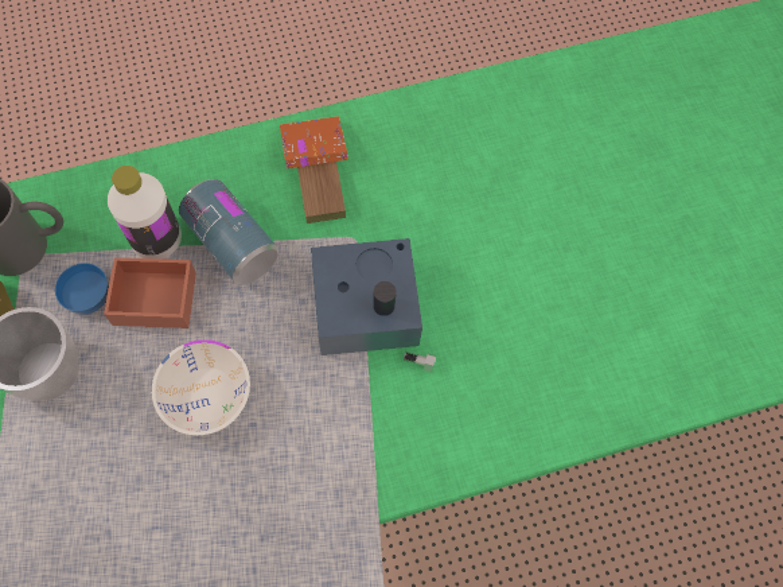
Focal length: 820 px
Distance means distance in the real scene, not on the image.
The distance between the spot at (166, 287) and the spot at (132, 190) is 14.8 cm.
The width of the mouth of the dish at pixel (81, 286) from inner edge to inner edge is 6.0 cm.
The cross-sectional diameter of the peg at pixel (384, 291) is 2.5 cm.
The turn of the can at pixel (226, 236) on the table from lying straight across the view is 50°.
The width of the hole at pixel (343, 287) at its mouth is 1.3 cm.
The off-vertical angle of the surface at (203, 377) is 90°.
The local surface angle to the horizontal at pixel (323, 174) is 0°.
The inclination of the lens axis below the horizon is 67°.
